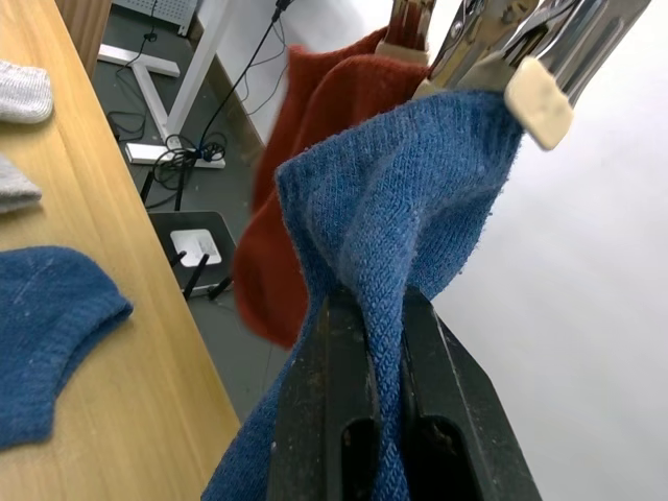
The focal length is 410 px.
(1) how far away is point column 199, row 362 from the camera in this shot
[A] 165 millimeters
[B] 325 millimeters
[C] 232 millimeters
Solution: C
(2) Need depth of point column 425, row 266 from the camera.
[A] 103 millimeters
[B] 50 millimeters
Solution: A
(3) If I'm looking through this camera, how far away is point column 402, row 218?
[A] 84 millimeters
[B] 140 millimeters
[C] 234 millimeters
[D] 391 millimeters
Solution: A
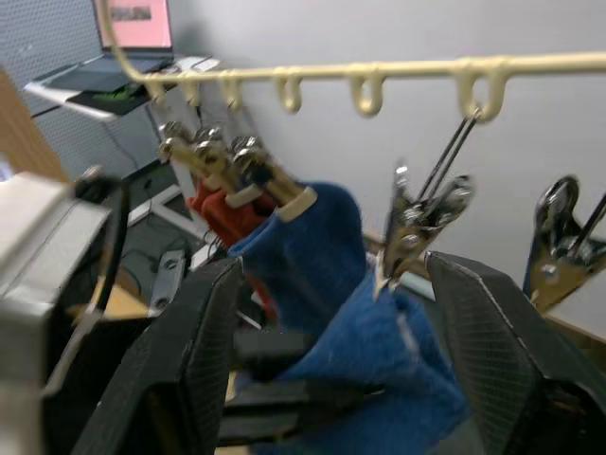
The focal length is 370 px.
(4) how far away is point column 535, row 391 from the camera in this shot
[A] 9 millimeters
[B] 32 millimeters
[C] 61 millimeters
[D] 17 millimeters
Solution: C
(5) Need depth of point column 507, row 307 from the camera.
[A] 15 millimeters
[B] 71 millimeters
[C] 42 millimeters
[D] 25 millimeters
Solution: B
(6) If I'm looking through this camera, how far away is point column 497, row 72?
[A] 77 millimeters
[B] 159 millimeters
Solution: B
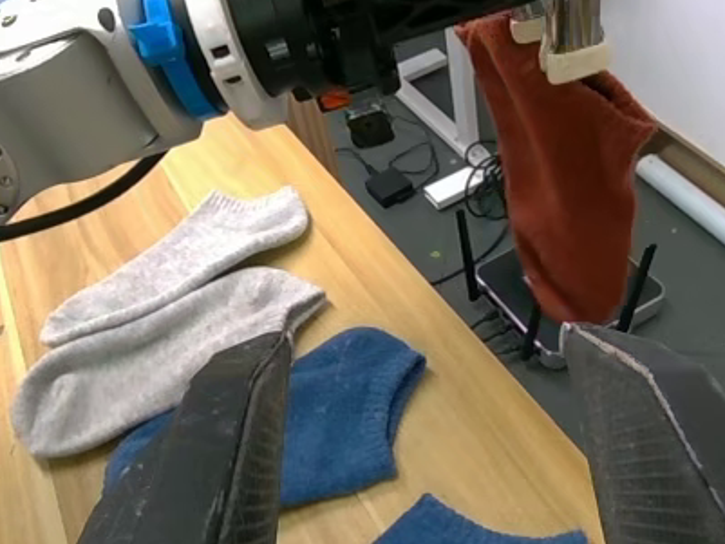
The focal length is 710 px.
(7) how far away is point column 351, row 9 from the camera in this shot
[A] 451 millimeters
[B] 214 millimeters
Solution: B
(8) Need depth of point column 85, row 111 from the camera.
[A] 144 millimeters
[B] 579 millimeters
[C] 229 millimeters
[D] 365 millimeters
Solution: C
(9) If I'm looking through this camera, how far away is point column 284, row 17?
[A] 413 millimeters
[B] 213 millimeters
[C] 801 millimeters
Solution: B
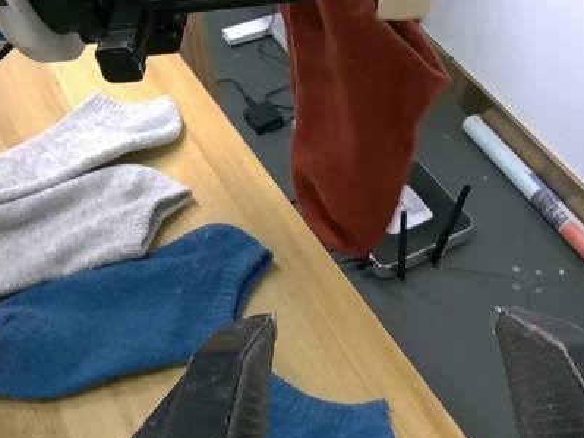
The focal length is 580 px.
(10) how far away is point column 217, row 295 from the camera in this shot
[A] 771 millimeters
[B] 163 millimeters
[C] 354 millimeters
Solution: C
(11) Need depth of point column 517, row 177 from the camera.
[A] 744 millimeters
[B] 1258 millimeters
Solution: B
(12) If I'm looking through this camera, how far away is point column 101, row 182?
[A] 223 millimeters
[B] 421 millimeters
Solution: B
